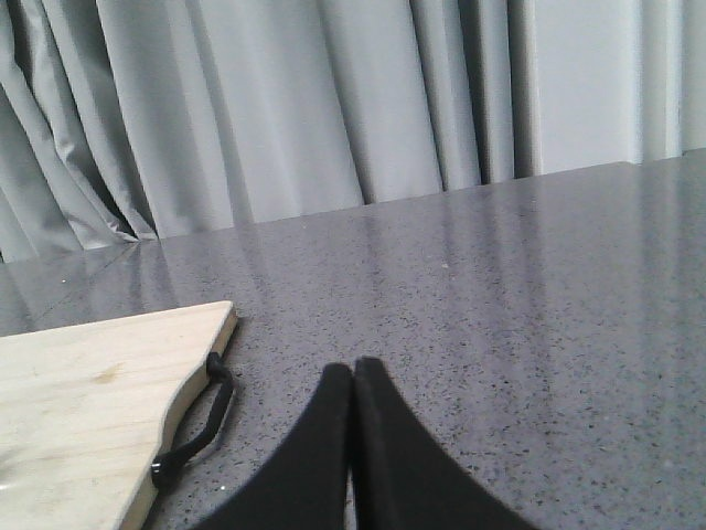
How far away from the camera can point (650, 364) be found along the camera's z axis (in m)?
0.290

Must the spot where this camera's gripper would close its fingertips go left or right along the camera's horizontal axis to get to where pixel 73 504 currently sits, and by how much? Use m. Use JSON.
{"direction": "left", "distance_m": 0.124}

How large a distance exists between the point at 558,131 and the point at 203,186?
48.9 centimetres

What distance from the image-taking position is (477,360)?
1.058 ft

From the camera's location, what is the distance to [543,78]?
0.692 meters

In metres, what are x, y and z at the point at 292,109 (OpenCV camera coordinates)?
(-0.084, -0.187, 0.706)

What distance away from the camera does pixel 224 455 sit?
279 millimetres

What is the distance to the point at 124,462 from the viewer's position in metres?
0.259

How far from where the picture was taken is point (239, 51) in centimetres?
70.5

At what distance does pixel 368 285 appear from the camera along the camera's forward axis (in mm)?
465

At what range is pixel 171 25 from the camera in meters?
0.700

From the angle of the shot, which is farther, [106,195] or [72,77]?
[106,195]

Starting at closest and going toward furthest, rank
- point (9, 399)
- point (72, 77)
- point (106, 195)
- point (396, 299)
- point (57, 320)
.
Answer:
point (9, 399), point (396, 299), point (57, 320), point (72, 77), point (106, 195)

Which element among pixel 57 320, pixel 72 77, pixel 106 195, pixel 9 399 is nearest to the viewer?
pixel 9 399

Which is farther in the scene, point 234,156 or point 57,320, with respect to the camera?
point 234,156

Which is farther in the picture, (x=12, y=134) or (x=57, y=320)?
(x=12, y=134)

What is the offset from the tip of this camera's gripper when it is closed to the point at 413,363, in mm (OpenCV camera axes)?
(34, 36, 214)

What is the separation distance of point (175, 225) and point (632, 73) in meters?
0.628

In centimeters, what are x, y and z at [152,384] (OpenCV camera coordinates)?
(-12.3, 7.9, 32.6)

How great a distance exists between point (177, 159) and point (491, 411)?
23.54 inches

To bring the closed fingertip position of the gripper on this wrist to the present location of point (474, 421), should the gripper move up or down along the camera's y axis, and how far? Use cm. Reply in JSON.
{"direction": "down", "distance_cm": 5.2}

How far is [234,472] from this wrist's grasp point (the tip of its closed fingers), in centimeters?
17.7

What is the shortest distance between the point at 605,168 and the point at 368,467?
71.4 cm

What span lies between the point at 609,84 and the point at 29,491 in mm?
723

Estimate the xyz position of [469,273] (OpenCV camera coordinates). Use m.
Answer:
(0.094, 0.017, 0.453)

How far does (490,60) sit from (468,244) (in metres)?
0.296

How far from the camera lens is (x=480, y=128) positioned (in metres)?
0.731
